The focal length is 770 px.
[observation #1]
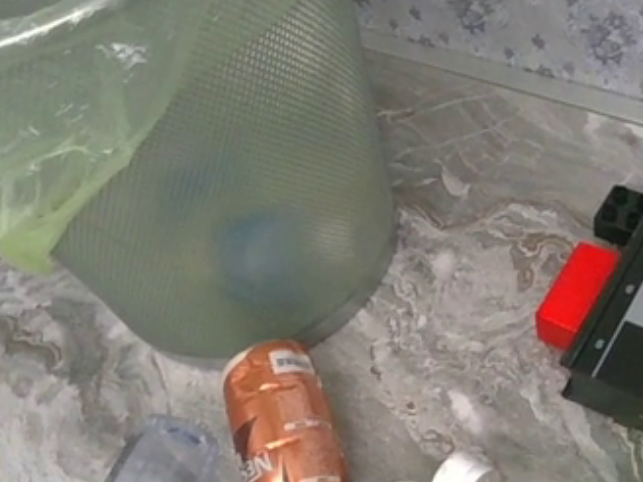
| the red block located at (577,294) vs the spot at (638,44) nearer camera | red block located at (577,294) |
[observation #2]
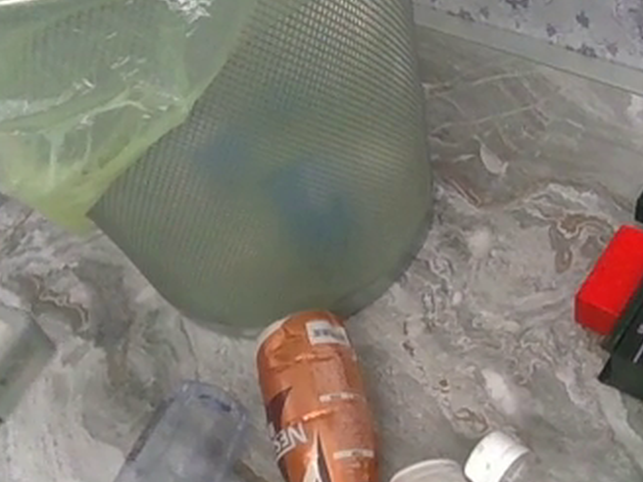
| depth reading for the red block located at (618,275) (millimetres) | 428 |
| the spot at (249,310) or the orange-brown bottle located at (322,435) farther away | spot at (249,310) |
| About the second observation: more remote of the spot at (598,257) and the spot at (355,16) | spot at (598,257) |
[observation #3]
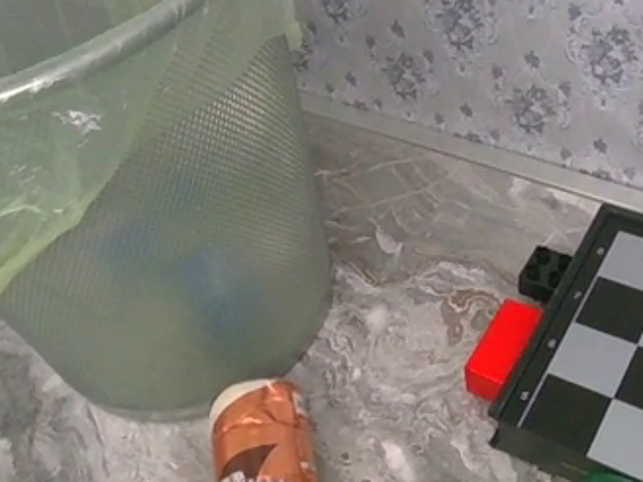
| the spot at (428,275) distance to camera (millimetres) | 554 |
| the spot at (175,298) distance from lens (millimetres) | 411 |
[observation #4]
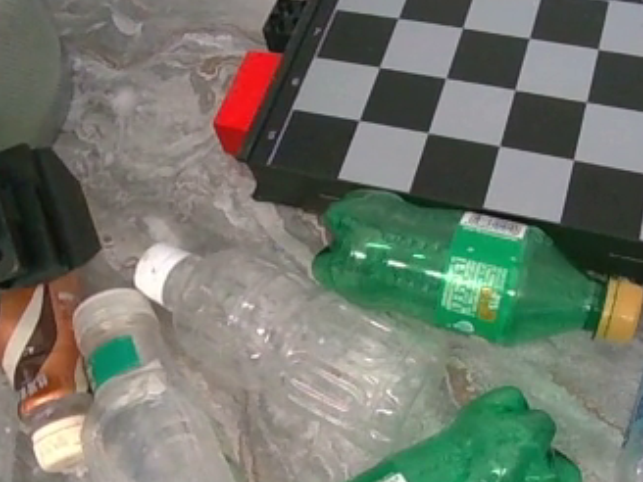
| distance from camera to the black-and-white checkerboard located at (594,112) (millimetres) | 411 |
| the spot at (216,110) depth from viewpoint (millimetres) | 505 |
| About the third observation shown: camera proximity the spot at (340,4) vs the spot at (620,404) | spot at (620,404) |
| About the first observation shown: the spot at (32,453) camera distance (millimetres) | 517 |
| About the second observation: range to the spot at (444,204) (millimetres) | 534 |
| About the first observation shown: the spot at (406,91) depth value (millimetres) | 632 |
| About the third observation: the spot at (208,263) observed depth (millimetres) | 405 |
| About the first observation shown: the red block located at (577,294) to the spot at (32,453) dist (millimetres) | 368 |
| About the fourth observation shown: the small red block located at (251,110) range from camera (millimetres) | 459 |
